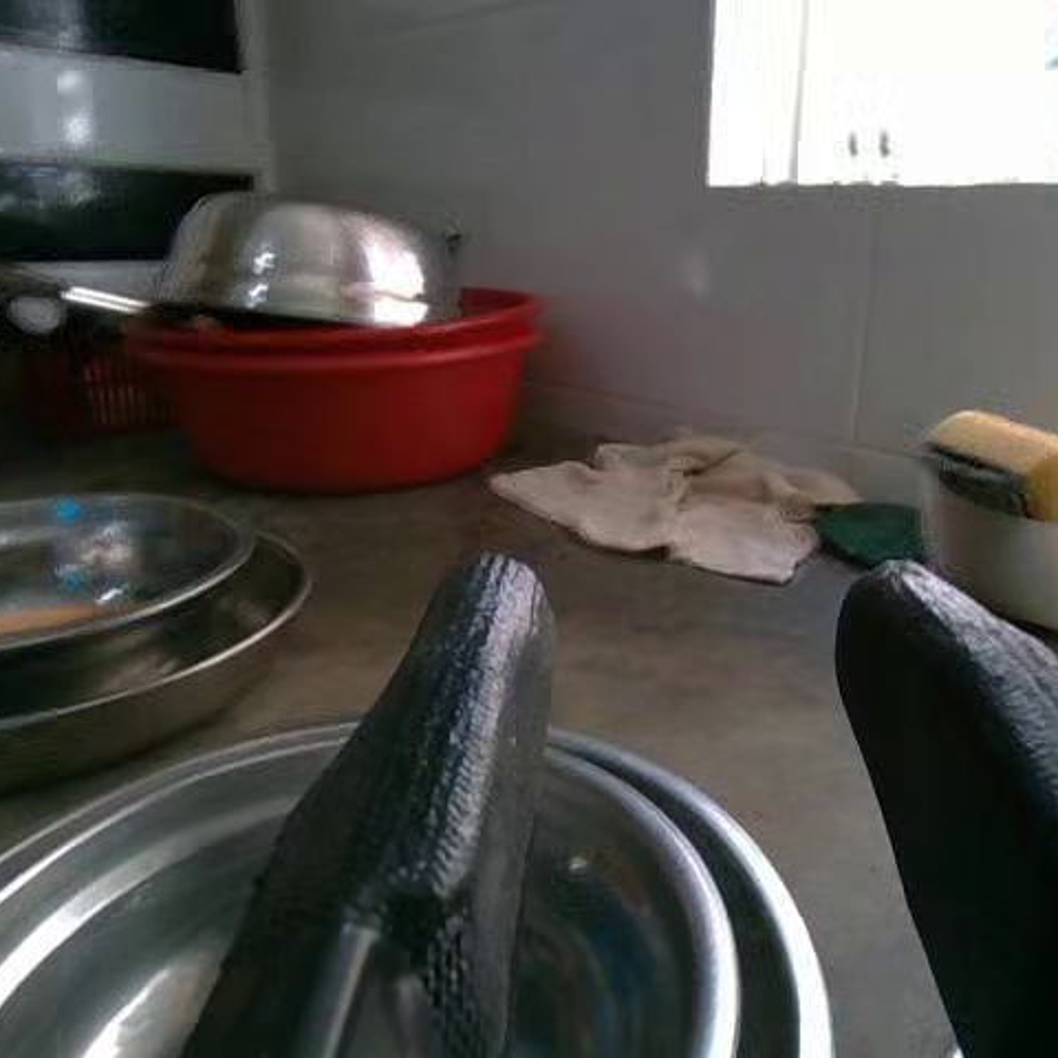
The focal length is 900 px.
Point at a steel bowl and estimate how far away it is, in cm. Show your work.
Pixel: (265, 254)
Edges: (172, 246), (455, 272)
Apparent size = sqrt((455 - 172)^2 + (272 - 246)^2) = 284 px
Physical size ≈ 18.4 cm
Depth = focal length * physical size / apparent size = 900 * 18.4 / 284 = 58.3 cm
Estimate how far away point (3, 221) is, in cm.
83.2
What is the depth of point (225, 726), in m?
0.313
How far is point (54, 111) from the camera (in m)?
0.838
